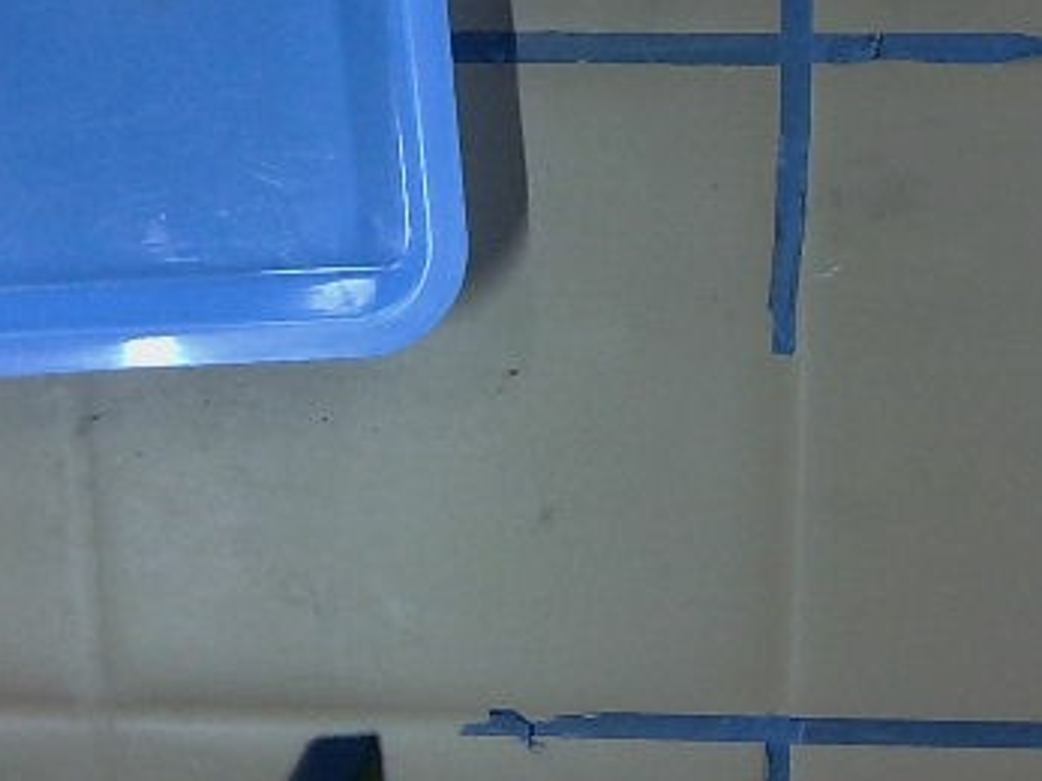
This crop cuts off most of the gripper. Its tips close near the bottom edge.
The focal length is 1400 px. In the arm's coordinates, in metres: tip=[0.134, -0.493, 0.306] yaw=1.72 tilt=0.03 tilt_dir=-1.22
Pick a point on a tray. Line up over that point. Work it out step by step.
Tray: at (430, 139)
Where the gripper would land: (767, 319)
Offset right in the image ~ -0.103 m
Offset up in the image ~ 0.064 m
Image right, in the arm's axes = (cos(yaw), sin(yaw)) = (cos(1.72), sin(1.72)) = (-0.149, 0.989)
Image up, in the arm's axes = (-sin(yaw), cos(yaw)) = (-0.989, -0.149)
Move = offset right * image right + offset up * image up = -0.103 * (-0.149, 0.989) + 0.064 * (-0.989, -0.149) = (-0.048, -0.111) m
Goal = tip + move = (0.134, -0.493) + (-0.048, -0.111) = (0.086, -0.604) m
Distance to move = sqrt((-0.048)**2 + (-0.111)**2) = 0.121 m
Already lined up (within 0.02 m)? 0.121 >= 0.02, so no
